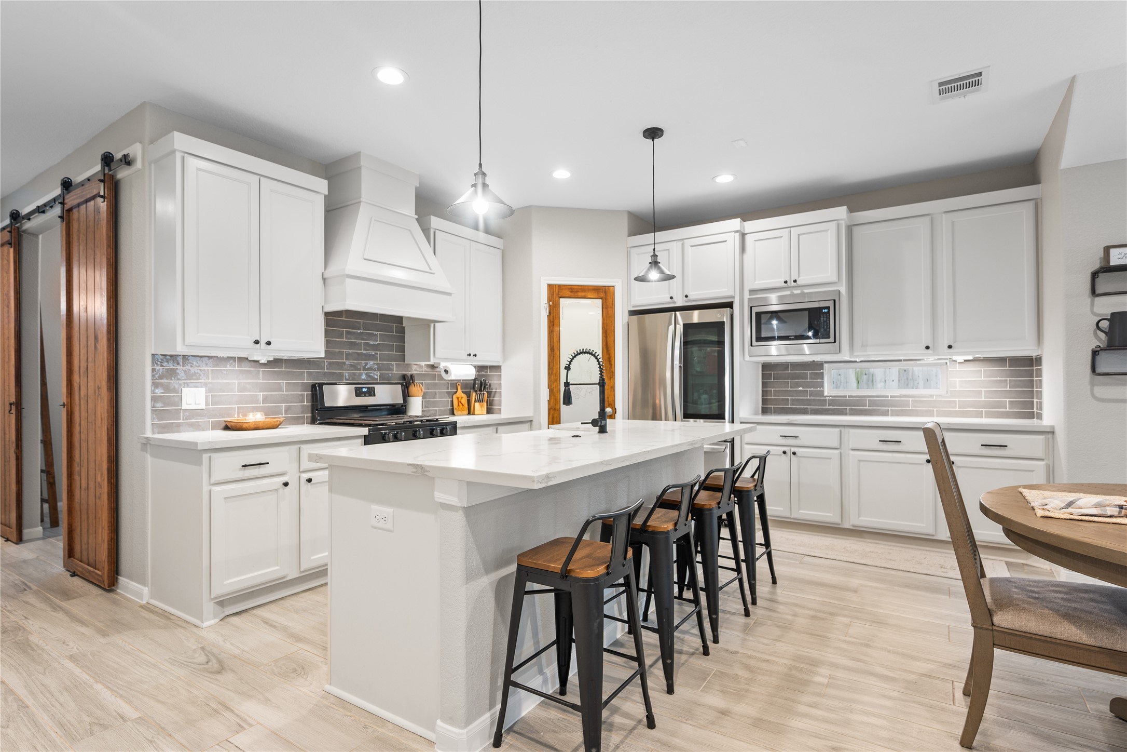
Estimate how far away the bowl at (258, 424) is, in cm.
346.7
